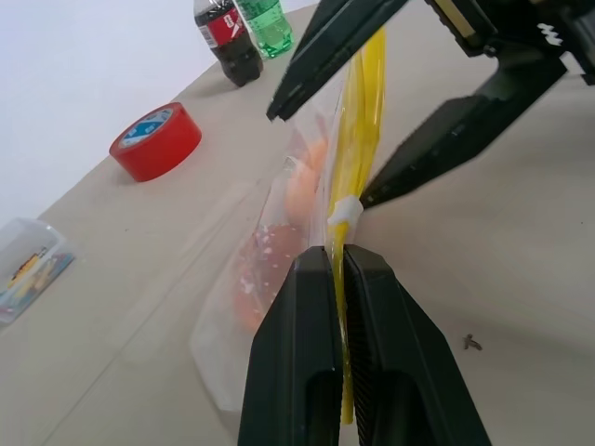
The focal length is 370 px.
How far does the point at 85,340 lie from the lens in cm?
27.4

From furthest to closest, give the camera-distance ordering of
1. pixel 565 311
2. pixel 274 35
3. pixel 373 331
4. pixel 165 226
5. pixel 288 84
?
1. pixel 274 35
2. pixel 165 226
3. pixel 565 311
4. pixel 288 84
5. pixel 373 331

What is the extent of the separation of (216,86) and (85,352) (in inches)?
18.29

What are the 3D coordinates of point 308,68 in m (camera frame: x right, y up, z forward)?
(0.003, 0.039, 0.089)

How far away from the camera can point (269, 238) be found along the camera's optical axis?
0.234 metres

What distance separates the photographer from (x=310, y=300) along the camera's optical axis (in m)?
0.069

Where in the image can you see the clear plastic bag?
(265, 279)

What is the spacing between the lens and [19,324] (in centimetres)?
33.4

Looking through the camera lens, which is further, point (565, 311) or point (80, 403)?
point (80, 403)

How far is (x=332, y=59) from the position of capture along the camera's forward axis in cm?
8.7

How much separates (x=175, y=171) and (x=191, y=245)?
6.50 inches

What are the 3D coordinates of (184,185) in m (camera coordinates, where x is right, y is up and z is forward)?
(-0.121, 0.043, 0.393)

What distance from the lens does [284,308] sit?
0.070 metres

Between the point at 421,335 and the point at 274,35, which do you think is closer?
the point at 421,335

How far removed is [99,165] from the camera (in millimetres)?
569

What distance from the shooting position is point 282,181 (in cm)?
27.8
